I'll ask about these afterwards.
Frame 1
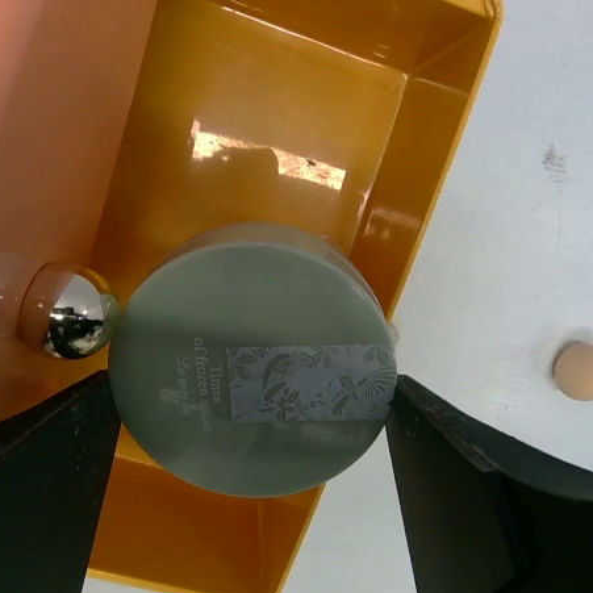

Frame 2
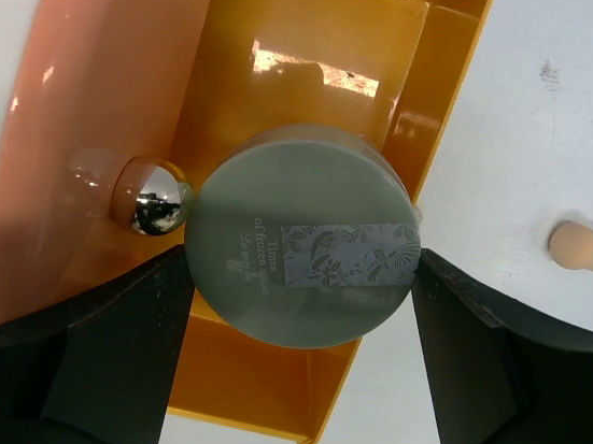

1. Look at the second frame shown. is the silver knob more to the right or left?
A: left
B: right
A
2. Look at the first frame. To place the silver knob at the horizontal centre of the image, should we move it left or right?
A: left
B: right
B
